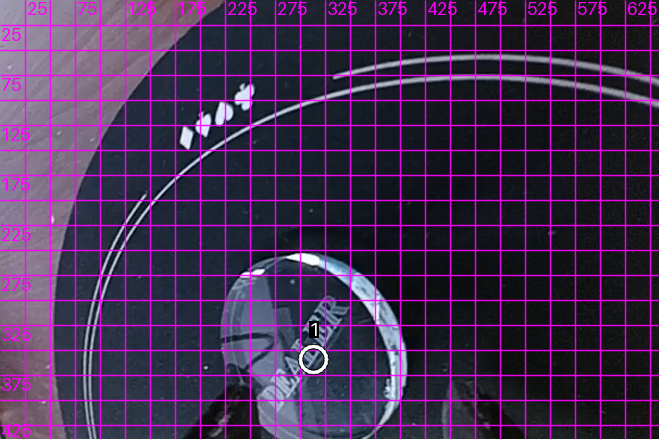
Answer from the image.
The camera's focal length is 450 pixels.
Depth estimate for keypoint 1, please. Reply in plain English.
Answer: Looks like 119 millimeters.
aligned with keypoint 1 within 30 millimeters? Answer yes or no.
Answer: yes
